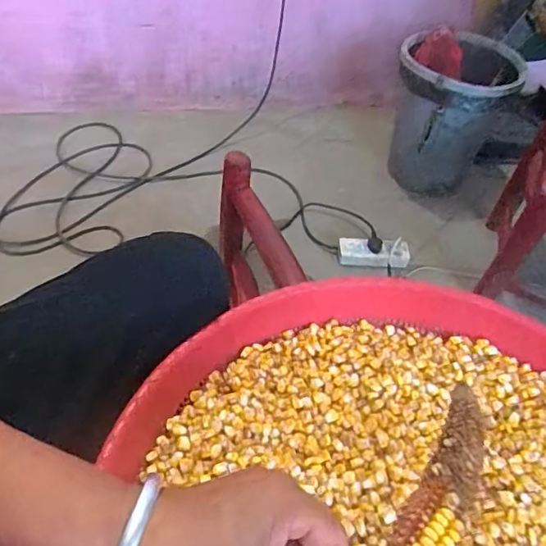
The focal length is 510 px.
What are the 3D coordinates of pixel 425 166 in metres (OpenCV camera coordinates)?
(0.376, -0.264, 1.271)

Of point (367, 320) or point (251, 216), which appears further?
point (251, 216)

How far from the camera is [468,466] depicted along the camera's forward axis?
0.298 meters

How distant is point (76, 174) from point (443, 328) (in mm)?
1008

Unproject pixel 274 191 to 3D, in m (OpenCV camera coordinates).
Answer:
(0.003, -0.207, 1.304)

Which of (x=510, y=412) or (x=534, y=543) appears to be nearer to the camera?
(x=534, y=543)

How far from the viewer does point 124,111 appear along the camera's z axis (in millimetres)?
1407

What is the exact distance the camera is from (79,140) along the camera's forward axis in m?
1.324

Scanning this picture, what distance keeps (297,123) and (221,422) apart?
1182 millimetres

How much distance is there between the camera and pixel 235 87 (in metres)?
1.409

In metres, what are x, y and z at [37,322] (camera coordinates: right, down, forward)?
(-0.180, 0.038, 0.394)

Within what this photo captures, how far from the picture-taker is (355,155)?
1383 millimetres

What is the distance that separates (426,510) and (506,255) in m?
0.770

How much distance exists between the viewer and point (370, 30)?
55.20 inches

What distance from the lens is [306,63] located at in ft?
4.706

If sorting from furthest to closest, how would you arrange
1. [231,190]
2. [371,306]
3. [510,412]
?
[231,190] → [371,306] → [510,412]

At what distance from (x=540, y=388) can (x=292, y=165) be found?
1.018 m

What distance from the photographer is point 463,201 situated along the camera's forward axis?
4.257 feet

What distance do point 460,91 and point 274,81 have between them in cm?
56.5

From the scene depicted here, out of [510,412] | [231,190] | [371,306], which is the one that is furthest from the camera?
[231,190]

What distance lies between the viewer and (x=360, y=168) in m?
1.362

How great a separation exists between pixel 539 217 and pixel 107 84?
109.5 centimetres
